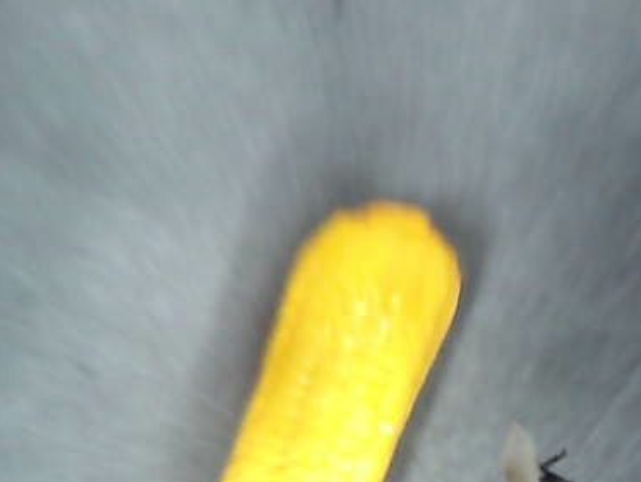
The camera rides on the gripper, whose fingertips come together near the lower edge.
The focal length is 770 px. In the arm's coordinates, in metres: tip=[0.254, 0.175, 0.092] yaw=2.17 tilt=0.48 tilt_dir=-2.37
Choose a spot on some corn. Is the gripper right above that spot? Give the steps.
Corn: pixel (326, 441)
Spot straight below the gripper: (274, 453)
Error right in the picture ≈ 0.013 m
Error up in the picture ≈ 0.003 m
Picture right, in the arm's axes = (cos(yaw), sin(yaw)) = (cos(2.17), sin(2.17)) = (-0.564, 0.826)
Picture up, in the arm's axes = (-sin(yaw), cos(yaw)) = (-0.826, -0.564)
Move = error right × picture right + error up × picture up = 0.013 × (-0.564, 0.826) + 0.003 × (-0.826, -0.564) = (-0.010, 0.009) m
Goal = tip + move = (0.254, 0.175) + (-0.010, 0.009) = (0.244, 0.184) m
Distance to move = √((-0.010)² + 0.009²) = 0.013 m
Lined up (within 0.02 m)? 0.013 < 0.02, so yes
